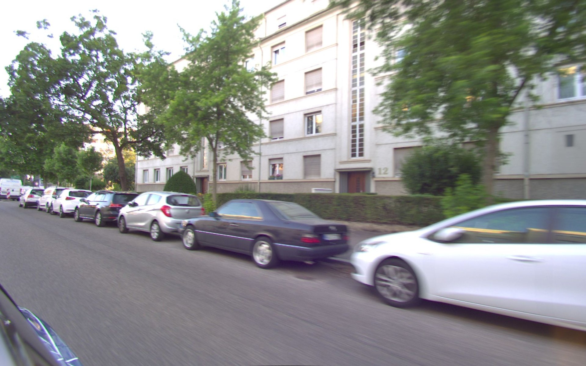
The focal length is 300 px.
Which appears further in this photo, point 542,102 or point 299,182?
point 299,182

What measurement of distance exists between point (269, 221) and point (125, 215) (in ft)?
22.0

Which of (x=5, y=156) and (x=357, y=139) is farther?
(x=5, y=156)

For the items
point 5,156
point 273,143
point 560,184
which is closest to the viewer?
point 560,184

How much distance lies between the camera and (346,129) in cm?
2018

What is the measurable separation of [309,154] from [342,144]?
262 centimetres

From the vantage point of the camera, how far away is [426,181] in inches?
456

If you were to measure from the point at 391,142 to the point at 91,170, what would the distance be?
27936 mm

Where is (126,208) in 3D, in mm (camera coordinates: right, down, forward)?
(-5634, 893, 10592)

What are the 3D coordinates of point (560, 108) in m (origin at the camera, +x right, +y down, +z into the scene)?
(11.58, -3.06, 12.96)

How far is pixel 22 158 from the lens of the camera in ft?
133

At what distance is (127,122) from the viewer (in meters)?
21.4

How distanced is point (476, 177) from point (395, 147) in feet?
22.1

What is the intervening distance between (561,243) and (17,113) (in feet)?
84.5

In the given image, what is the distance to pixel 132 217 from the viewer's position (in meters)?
9.85

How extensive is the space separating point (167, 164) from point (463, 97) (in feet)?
114

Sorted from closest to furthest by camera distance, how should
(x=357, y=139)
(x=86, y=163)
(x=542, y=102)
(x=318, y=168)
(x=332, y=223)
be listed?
(x=332, y=223)
(x=542, y=102)
(x=357, y=139)
(x=318, y=168)
(x=86, y=163)

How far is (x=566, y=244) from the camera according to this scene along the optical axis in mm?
3019

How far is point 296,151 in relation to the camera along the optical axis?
74.3 feet

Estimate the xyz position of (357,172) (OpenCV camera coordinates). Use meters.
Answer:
(4.43, -0.61, 19.63)

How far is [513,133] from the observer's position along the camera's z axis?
14.0m

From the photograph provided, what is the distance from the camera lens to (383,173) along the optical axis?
59.3 feet

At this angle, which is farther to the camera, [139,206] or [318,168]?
[318,168]
